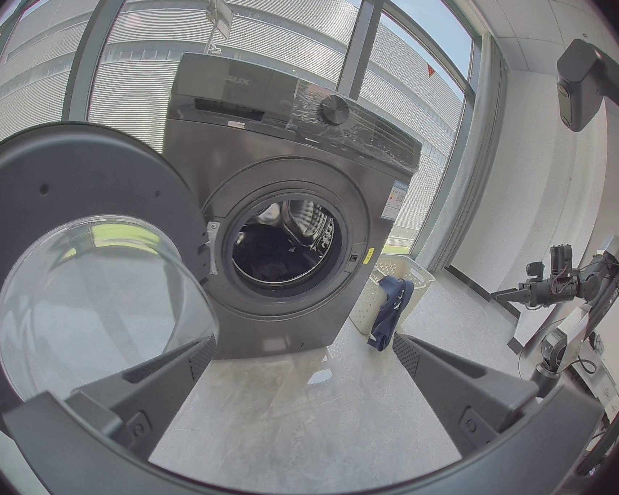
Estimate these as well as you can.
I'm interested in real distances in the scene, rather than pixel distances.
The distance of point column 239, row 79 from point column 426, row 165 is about 1.90m.
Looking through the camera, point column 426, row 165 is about 1.56m away.
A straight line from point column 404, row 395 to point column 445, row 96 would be 2.30m long.
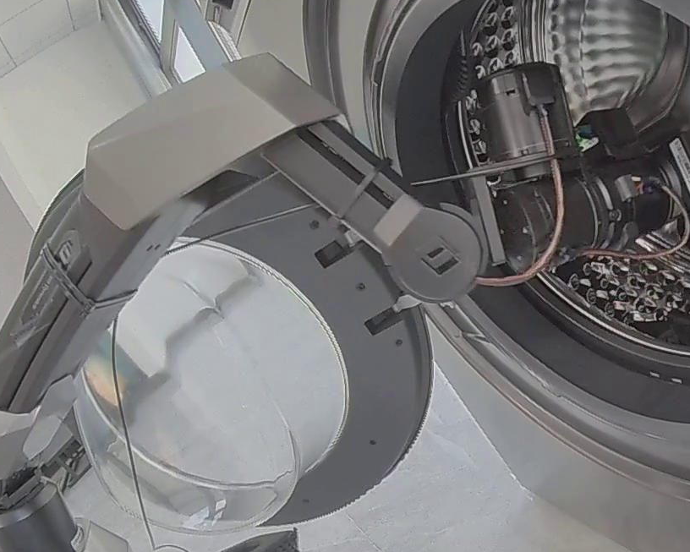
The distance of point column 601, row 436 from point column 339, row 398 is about 0.25m.
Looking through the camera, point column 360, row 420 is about 0.44m away.
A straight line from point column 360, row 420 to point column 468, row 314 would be 0.16m long.
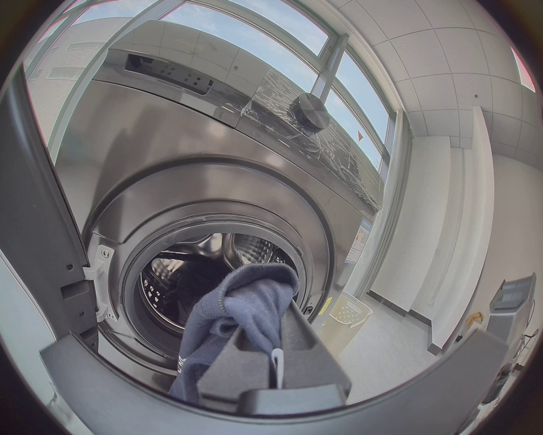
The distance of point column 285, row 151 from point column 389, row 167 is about 2.22m.
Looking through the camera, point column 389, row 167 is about 1.61m away.
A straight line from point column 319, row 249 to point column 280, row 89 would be 0.26m long.
